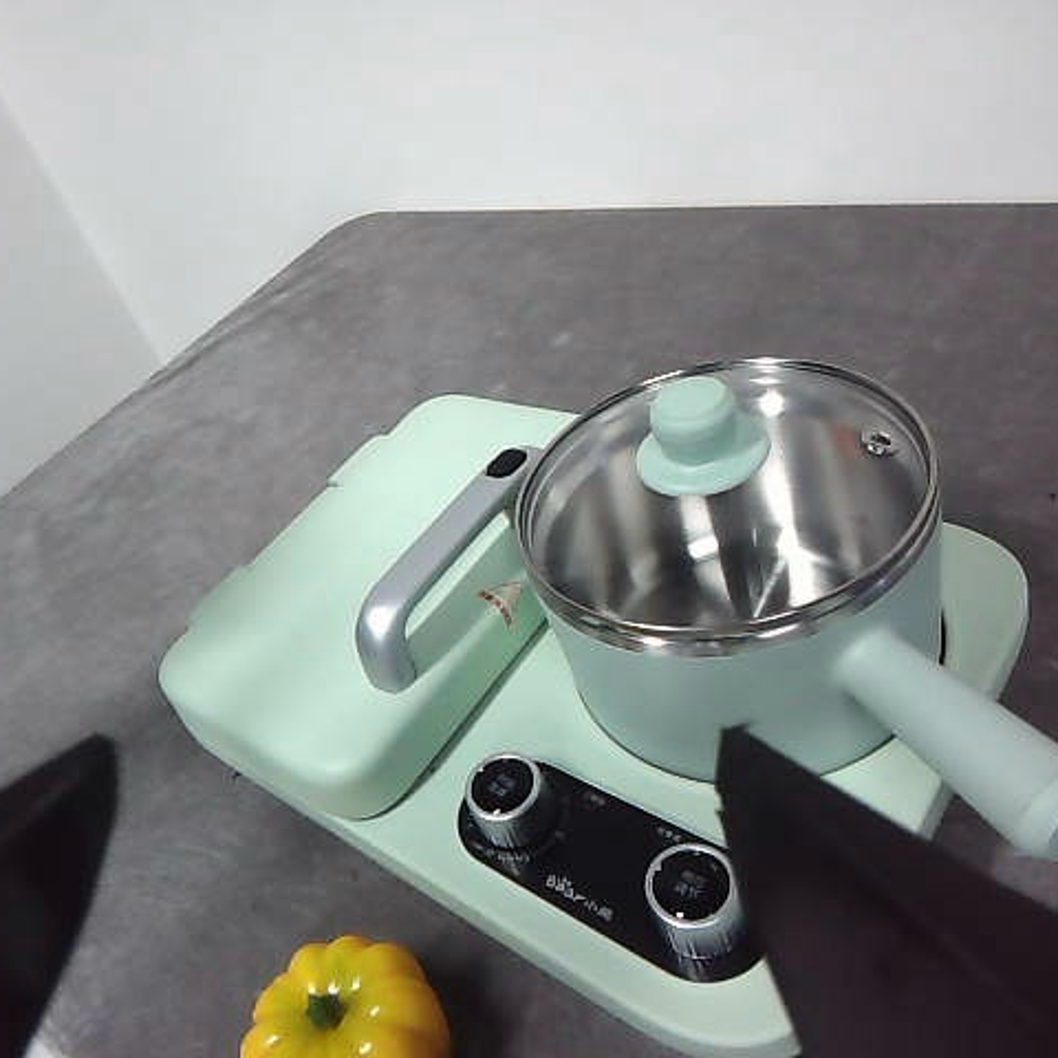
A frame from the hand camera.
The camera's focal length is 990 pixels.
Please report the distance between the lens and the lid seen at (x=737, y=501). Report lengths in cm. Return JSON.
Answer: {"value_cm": 36.4}
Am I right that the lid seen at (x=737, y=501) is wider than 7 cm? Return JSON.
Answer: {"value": true}
